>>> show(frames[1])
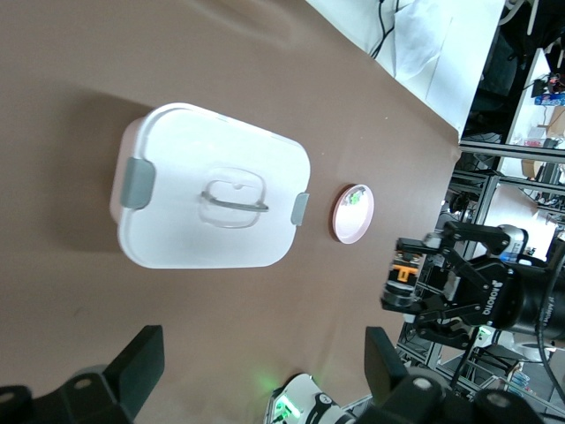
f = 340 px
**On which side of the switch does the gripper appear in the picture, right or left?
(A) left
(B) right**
A

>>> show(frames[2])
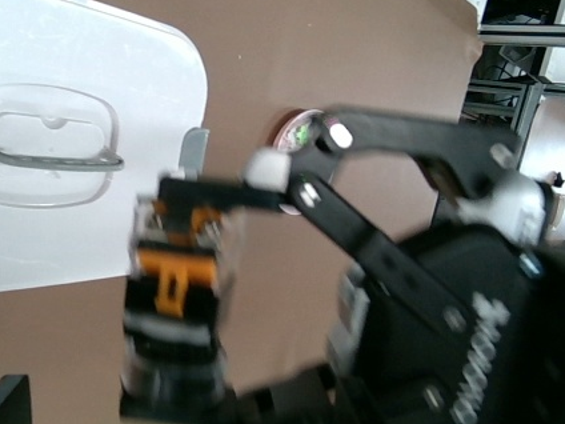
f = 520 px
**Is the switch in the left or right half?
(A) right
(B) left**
B

